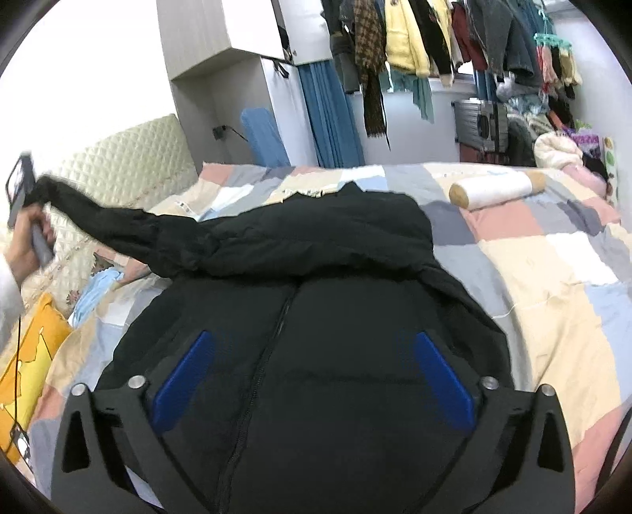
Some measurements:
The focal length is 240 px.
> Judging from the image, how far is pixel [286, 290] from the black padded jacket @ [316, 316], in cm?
8.6 cm
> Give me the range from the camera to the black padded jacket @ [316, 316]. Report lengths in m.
0.287 m
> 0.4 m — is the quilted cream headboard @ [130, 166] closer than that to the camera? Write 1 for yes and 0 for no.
0
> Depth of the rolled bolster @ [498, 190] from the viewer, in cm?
47.3 cm
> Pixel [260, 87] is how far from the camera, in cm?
125.3 cm
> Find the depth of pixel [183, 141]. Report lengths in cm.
114.3 cm
